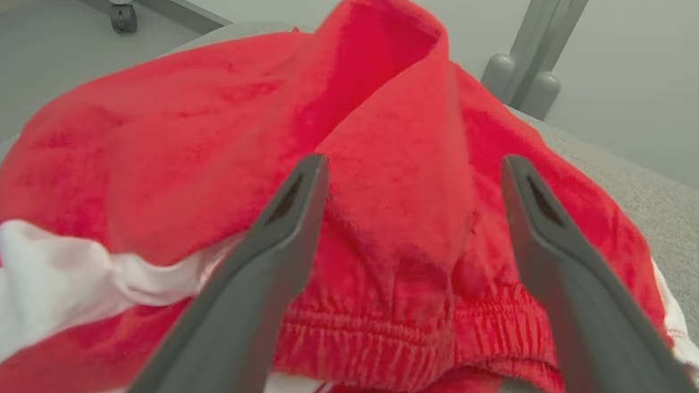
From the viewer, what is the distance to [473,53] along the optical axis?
557mm

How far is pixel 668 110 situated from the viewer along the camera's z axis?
0.484 metres

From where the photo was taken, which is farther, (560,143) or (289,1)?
(289,1)

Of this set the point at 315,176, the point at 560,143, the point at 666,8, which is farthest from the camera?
the point at 666,8

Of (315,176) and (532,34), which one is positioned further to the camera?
(532,34)

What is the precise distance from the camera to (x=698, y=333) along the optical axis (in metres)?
0.175

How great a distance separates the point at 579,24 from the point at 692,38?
121 millimetres

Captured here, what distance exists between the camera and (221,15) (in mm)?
759

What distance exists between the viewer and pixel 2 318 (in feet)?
0.341

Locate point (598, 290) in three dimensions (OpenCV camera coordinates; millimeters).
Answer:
(40, 15, 68)

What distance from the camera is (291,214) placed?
88 mm

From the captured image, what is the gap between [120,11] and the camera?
847 millimetres

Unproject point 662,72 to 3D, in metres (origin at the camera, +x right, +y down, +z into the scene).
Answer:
(0.368, -0.145, 0.459)

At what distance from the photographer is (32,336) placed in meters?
0.102

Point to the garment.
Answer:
[381,106]

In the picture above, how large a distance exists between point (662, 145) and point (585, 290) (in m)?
0.587

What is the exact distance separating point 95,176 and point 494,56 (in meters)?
0.513

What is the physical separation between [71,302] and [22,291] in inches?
0.40

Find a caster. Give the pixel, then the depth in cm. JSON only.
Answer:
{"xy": [123, 19], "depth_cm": 84.8}
